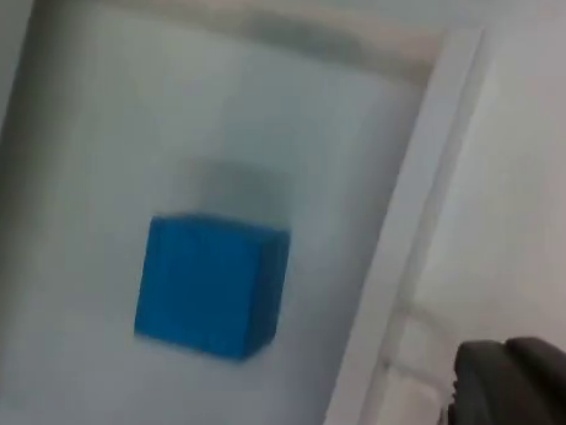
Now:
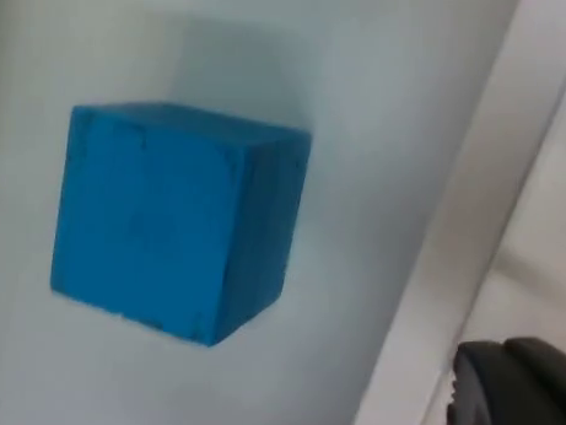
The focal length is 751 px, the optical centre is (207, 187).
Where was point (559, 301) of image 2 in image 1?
[411, 312]
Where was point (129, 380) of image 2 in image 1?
[141, 395]
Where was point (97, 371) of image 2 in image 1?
[116, 392]
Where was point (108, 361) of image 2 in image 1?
[125, 384]
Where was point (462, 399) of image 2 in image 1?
on the gripper
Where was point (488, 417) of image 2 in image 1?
on the gripper
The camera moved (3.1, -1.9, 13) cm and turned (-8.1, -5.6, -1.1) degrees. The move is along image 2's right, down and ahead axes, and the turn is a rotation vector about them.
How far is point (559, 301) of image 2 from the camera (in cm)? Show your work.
In image 1: (411, 312)
Lens distortion: small
With the camera's turn undone = (411, 312) rotated by (8.1, 5.6, 1.1) degrees = (487, 212)
Disparity in y = 212 - 301 = -89 px
Pixels from centre = 212 - 187 = 25 px
Depth = (focal length * move down - pixels from centre * move ahead) / disparity = (751 * (-1.9) - 25 * 13) / (-89) = (-1426.9 - 325) / (-89) = -1751.9 / (-89) = 19.7 cm
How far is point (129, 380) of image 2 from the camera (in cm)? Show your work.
In image 1: (141, 395)
Lens distortion: small
With the camera's turn undone = (141, 395) rotated by (8.1, 5.6, 1.1) degrees = (213, 283)
Disparity in y = 283 - 380 = -97 px
Pixels from centre = 283 - 187 = 96 px
Depth = (focal length * move down - pixels from centre * move ahead) / disparity = (751 * (-1.9) - 96 * 13) / (-97) = (-1426.9 - 1248) / (-97) = -2674.9 / (-97) = 27.6 cm
